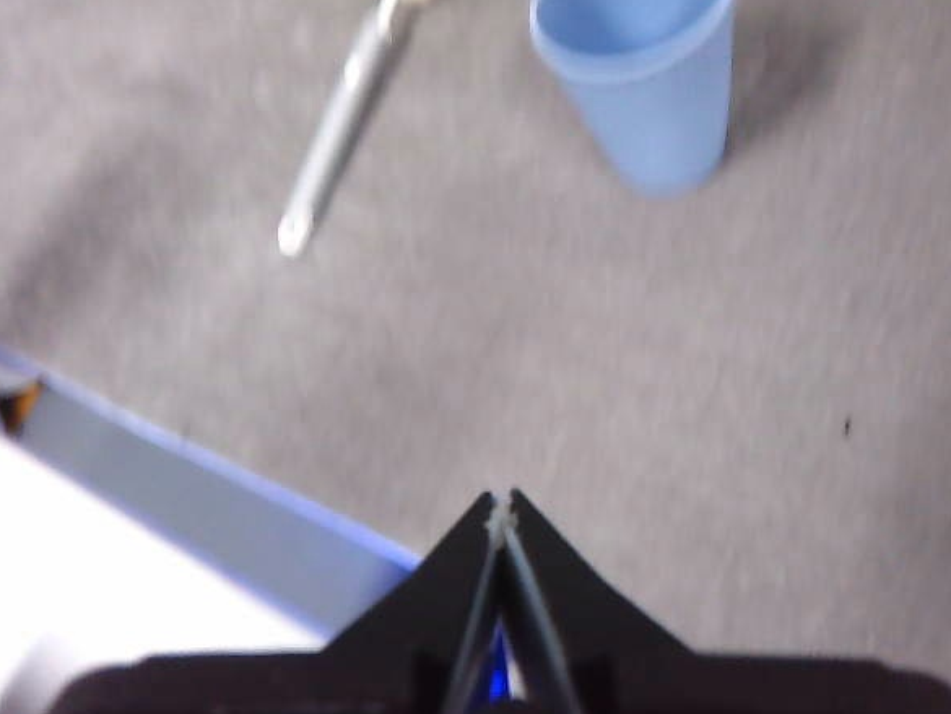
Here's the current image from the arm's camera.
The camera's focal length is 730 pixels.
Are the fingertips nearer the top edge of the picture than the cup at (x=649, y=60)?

no

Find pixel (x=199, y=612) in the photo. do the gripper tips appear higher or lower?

higher

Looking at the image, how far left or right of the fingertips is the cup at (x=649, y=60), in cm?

right: 5.6 cm

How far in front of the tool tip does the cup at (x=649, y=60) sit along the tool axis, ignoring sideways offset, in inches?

7.3 in

